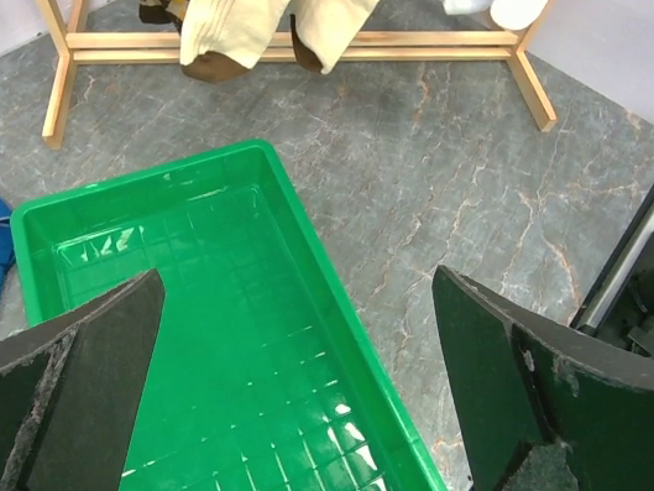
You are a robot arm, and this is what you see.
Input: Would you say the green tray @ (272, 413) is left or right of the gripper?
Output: left
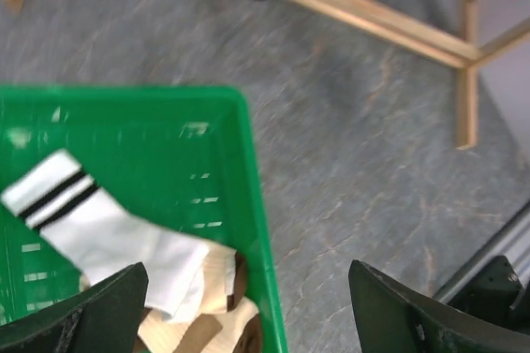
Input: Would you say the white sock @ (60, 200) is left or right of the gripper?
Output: left
